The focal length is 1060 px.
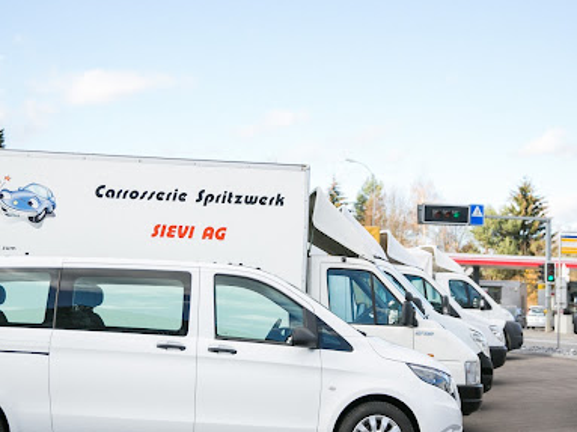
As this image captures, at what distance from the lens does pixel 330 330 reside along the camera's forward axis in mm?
9058

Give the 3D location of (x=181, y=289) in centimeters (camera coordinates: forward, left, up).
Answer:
(905, 91, -63)

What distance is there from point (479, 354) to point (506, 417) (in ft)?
5.02

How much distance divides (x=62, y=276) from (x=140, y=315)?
758 millimetres

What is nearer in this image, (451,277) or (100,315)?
(100,315)

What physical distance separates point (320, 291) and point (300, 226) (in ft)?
2.75

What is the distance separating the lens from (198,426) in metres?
8.79

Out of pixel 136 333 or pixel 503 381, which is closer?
pixel 136 333

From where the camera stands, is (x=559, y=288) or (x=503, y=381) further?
(x=559, y=288)

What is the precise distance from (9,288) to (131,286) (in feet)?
3.37

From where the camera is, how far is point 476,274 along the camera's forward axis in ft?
197

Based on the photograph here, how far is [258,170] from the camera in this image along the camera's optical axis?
1244 cm

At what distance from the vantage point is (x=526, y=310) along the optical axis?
212ft

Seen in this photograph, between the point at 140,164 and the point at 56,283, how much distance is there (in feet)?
11.7

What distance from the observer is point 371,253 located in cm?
1429

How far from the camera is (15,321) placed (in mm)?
8951

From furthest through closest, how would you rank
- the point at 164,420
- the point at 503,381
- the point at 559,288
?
1. the point at 559,288
2. the point at 503,381
3. the point at 164,420

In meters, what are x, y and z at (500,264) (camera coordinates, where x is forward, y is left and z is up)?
(67.54, -13.57, -3.08)

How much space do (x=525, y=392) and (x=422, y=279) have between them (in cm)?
271

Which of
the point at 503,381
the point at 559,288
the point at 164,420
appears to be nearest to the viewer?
the point at 164,420

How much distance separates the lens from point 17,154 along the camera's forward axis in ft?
40.4

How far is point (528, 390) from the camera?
19033mm

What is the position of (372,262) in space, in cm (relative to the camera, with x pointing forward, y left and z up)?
(1345, -107, -59)
